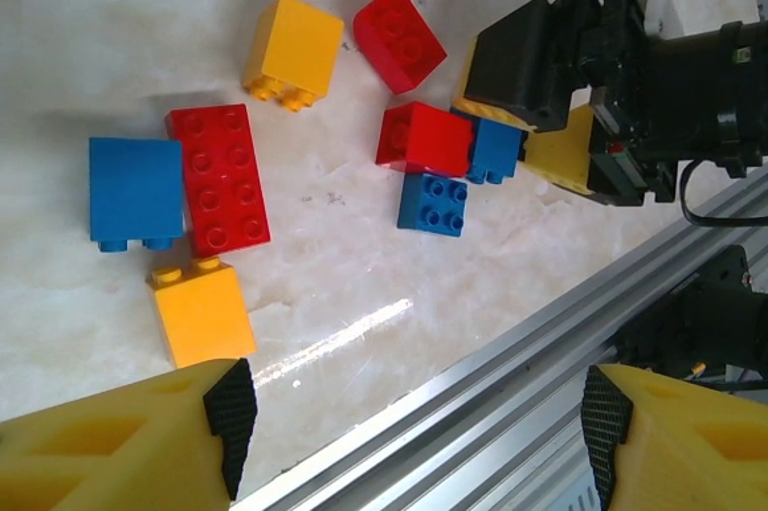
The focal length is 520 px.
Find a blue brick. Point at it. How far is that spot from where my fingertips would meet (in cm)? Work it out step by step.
Where the fingertips would meet: pixel (419, 387), depth ≈ 9.4 cm
Blue brick: pixel (134, 174), depth ≈ 19.6 cm
Ahead = object depth - fingertip depth = 19.6 - 9.4 = 10.2 cm
Right of the fingertips ≈ -10.7 cm
Down from the fingertips ≈ -4.3 cm
Distance = √(ahead² + right² + down²) = √(10.2² + (-10.7)² + (-4.3)²) = 15.4 cm
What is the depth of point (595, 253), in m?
0.391
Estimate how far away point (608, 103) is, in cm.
21.4
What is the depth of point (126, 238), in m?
0.194
